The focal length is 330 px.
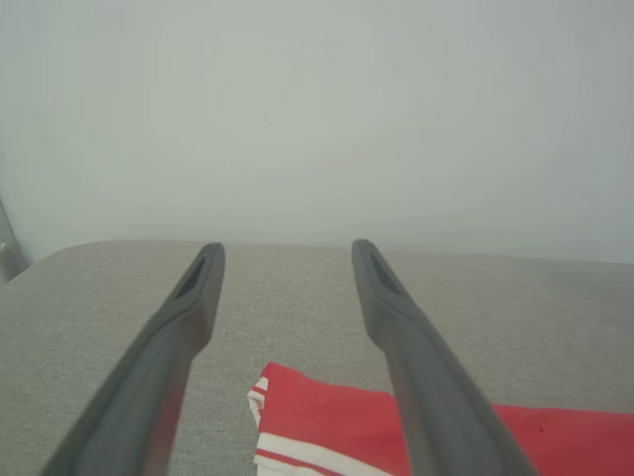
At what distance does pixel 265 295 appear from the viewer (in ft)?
1.226

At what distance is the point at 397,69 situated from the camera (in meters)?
0.541

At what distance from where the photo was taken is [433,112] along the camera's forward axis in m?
0.574

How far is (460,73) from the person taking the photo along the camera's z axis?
1.793 ft

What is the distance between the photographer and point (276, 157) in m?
0.605

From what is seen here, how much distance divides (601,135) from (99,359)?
844mm

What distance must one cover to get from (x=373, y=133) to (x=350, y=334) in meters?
0.394

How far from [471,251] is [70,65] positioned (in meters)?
0.846

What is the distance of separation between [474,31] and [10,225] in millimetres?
1000

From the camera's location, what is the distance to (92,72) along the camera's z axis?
53.2 cm

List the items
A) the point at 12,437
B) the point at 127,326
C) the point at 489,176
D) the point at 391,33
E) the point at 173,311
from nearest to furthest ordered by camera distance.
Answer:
the point at 173,311
the point at 12,437
the point at 127,326
the point at 391,33
the point at 489,176

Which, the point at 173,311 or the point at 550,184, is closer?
the point at 173,311

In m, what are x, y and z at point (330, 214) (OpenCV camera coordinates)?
(0.027, -0.049, 0.657)

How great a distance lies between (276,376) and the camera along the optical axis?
262 millimetres

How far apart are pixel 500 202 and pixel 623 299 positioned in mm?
283

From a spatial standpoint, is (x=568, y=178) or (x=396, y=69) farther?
(x=568, y=178)

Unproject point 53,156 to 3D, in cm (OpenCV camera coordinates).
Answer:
(-52.1, -16.1, 60.1)

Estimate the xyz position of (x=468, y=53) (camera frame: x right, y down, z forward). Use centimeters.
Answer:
(25.3, -30.8, 53.3)

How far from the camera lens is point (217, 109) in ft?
1.856

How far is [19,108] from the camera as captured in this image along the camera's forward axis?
0.556 metres

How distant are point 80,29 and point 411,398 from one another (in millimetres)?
712

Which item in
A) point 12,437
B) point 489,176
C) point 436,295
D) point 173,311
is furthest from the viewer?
point 489,176

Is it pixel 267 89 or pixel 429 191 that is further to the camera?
pixel 429 191
